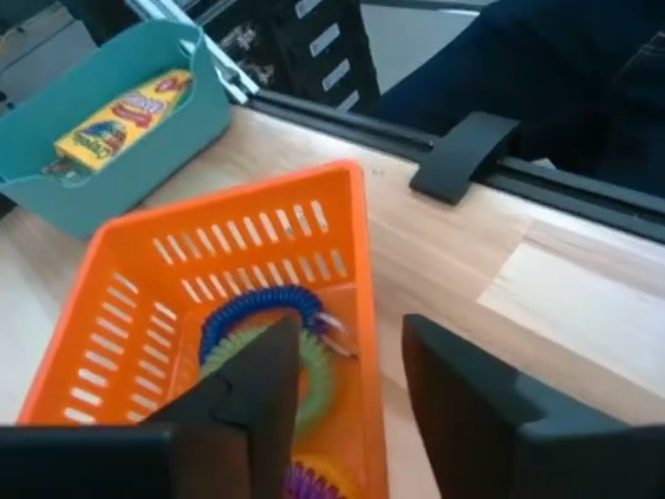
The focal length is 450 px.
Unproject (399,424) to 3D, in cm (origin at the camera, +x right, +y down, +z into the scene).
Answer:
(2.3, 6.2, 15.7)

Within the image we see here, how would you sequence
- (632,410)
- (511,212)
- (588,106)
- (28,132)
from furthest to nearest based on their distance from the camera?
(588,106) > (28,132) > (511,212) > (632,410)

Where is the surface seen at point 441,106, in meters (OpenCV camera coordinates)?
(0.143, -0.189, 0.598)

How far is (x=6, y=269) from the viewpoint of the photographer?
0.962 feet

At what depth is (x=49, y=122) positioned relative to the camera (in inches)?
11.84

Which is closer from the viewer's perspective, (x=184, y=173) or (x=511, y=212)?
(x=511, y=212)

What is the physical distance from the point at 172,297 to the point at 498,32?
0.555 meters

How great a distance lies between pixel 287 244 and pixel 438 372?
10.9 centimetres

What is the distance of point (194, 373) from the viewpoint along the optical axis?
0.190m

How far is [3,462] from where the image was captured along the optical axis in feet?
0.111

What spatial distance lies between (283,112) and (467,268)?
7.07 inches

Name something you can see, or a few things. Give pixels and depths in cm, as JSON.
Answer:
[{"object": "teal bin", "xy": [76, 187], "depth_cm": 25.0}, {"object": "yellow crayon box", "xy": [125, 114], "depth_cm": 29.6}]

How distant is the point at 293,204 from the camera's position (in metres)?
0.169

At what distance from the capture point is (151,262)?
18.9 cm

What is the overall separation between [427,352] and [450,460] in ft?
0.064

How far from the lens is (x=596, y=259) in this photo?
6.84 inches

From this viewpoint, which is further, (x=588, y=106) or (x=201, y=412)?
(x=588, y=106)

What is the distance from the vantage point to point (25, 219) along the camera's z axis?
32.4 cm
